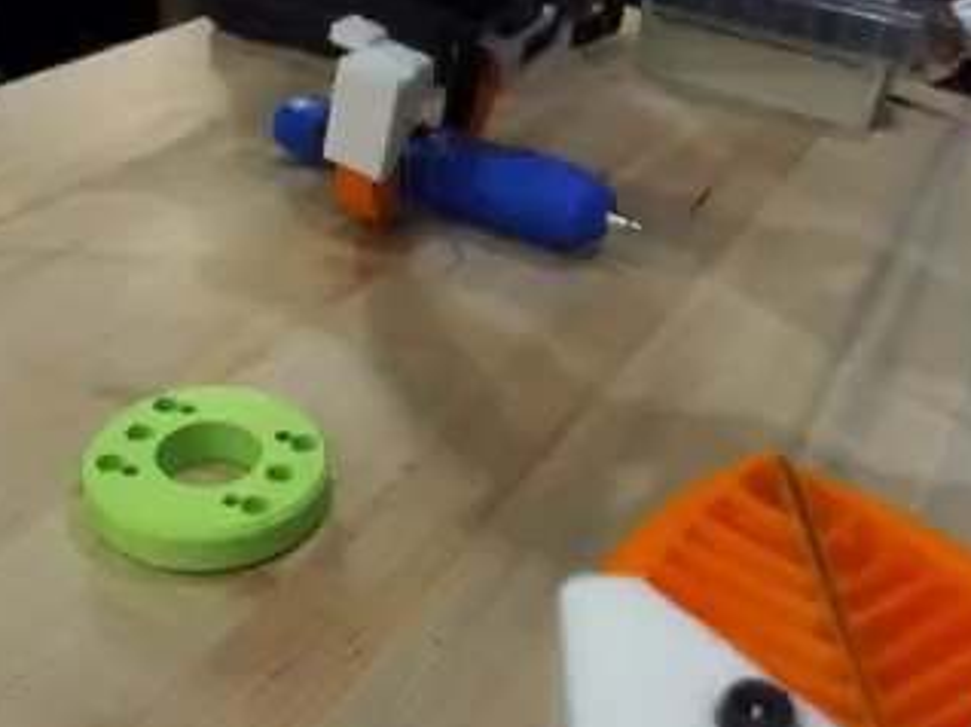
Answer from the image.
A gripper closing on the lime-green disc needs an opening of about 0.087 metres.
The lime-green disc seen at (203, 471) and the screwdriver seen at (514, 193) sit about 0.249 metres from each other.
